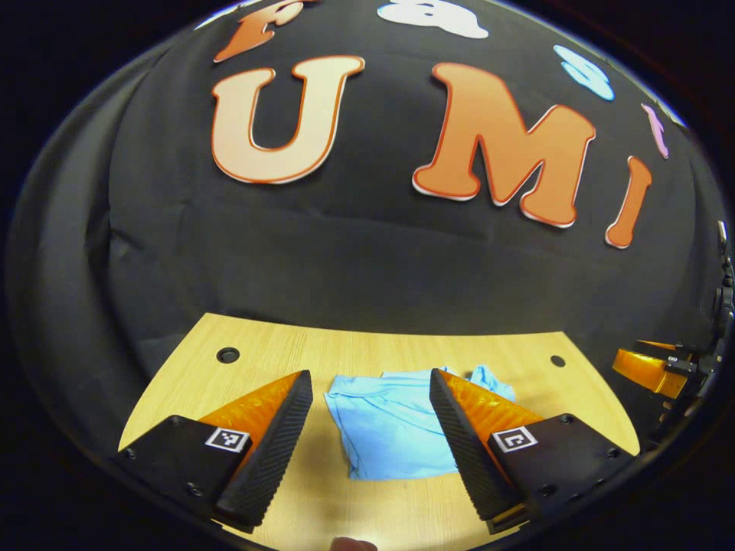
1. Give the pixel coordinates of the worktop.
(310,360)
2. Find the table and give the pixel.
(249,367)
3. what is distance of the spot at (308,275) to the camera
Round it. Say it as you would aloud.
fifty-two centimetres
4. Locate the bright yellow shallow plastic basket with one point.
no bright yellow shallow plastic basket in this image
